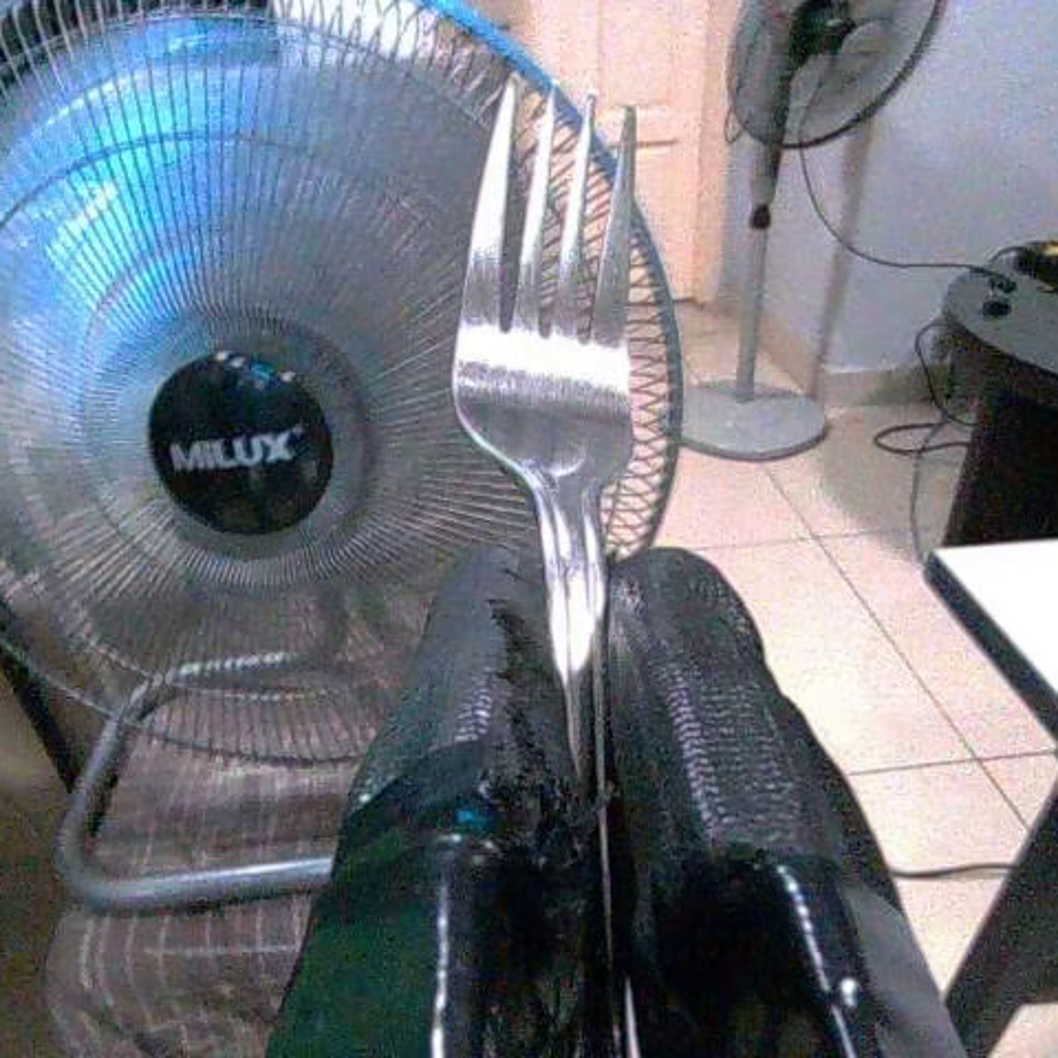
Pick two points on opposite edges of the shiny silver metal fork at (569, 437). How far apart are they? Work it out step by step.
Physical span ≈ 2.2 cm
Endpoints: (472, 436), (630, 438)
Apparent span = √((630 - 472)² + (438 - 436)²) = 158 px
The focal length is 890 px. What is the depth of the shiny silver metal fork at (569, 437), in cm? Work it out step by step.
Distance = focal length × physical span / apparent span = 890 × 2.2 / 158 = 12.4 cm
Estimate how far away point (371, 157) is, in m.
0.352
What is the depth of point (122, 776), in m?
0.636
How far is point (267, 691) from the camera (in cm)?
46.6
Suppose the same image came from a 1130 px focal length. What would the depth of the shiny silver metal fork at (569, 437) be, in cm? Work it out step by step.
Distance = focal length × physical span / apparent span = 1130 × 2.2 / 158 = 15.7 cm
